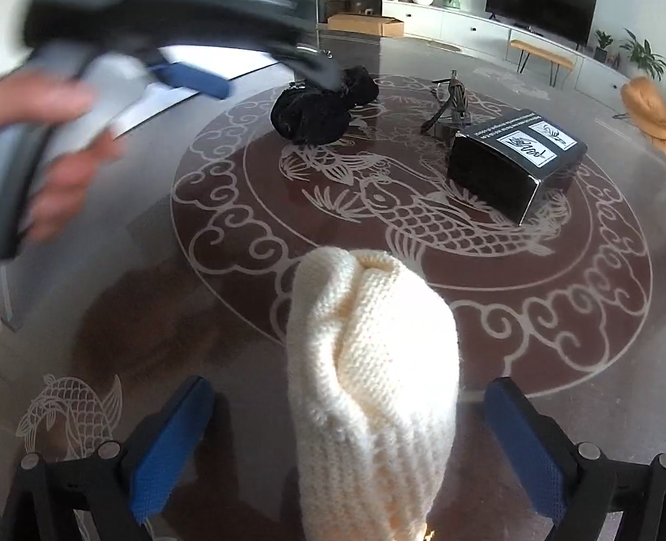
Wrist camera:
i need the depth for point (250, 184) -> It's 7.9 inches away.
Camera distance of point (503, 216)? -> Close to 7.0 inches.
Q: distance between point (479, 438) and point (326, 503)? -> roughly 2.6 inches
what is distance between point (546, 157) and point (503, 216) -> Best guess: 1.9 inches.
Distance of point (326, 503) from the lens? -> Somewhere near 2.7 inches.
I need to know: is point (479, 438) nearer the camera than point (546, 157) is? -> yes
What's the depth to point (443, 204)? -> I'd say 7.2 inches.
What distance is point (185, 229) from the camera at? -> The depth is 7.1 inches.
